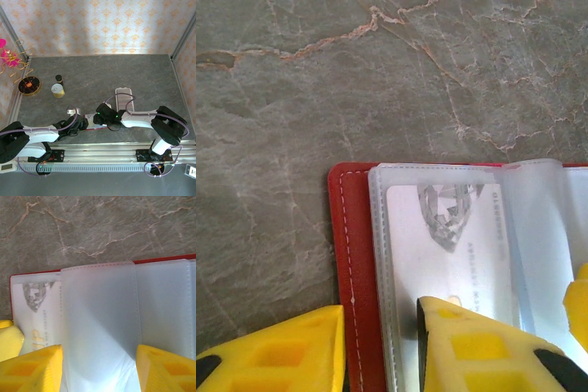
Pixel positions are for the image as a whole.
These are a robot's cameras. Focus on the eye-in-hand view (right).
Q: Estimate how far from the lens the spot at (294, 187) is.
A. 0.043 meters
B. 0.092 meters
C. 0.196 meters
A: B
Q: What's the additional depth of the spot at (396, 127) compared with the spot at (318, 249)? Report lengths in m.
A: 0.020 meters
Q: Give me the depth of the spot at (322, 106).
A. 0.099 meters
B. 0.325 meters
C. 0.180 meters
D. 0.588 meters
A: A
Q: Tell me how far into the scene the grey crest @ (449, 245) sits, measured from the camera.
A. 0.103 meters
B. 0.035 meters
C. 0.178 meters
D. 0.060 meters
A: A
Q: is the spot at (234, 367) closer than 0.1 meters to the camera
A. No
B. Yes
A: B
